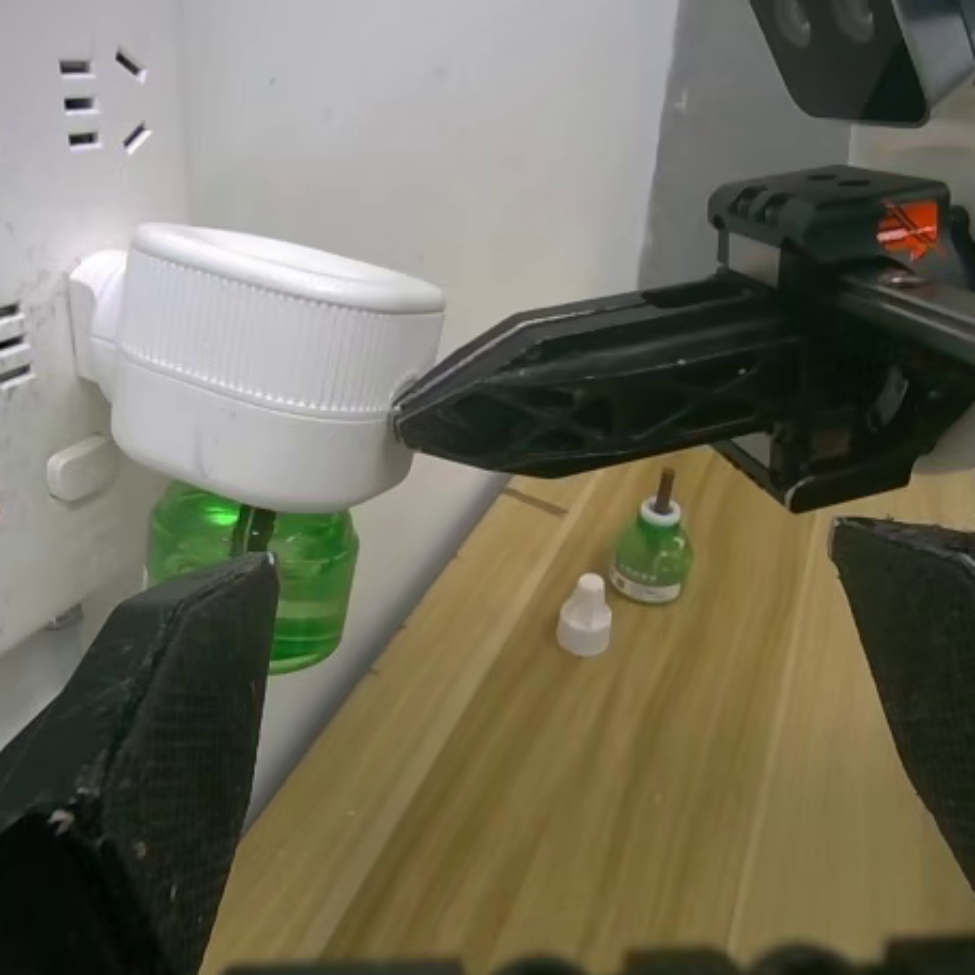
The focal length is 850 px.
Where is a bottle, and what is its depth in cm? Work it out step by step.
Position in the image: (651, 567)
Edges: (628, 525), (692, 550)
Span in pixels = √((692 - 628)² + (550 - 525)²) = 69 px
Real span ≈ 3.7 cm
Depth = focal length · real span / span in pixels = 850 · 3.7 / 69 = 45.6 cm
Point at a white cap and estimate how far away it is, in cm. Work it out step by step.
Position in the image: (584, 621)
Edges: (584, 576), (584, 655)
Span in pixels = 655 - 576 = 79 px
Real span ≈ 4.1 cm
Depth = focal length · real span / span in pixels = 850 · 4.1 / 79 = 44.1 cm
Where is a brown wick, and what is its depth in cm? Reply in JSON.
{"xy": [659, 497], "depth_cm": 44.6}
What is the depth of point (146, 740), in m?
0.066
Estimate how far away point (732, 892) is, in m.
0.330
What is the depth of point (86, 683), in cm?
6.9
